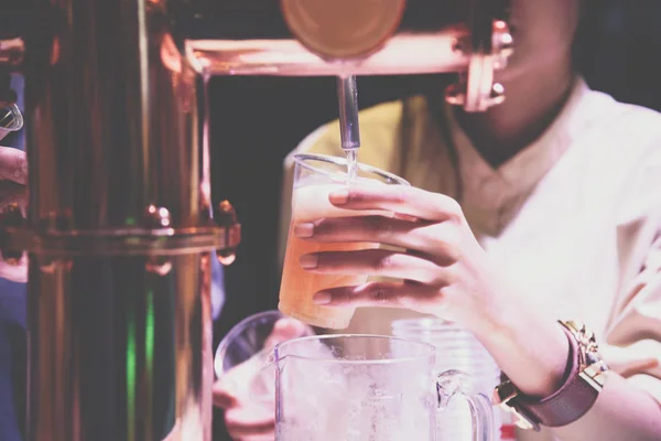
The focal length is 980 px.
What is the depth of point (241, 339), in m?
0.939
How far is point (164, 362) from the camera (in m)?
0.491
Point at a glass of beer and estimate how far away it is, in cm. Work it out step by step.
Pixel: (313, 210)
Edge pixels: (306, 322), (335, 157)
Span in the image = sqrt((335 - 306)^2 + (322 - 157)^2) = 168 px
Physical span: about 11.8 cm
Distance from the camera = focal length * physical span / span in the image = 980 * 11.8 / 168 = 68.8 cm
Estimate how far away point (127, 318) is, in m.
0.486
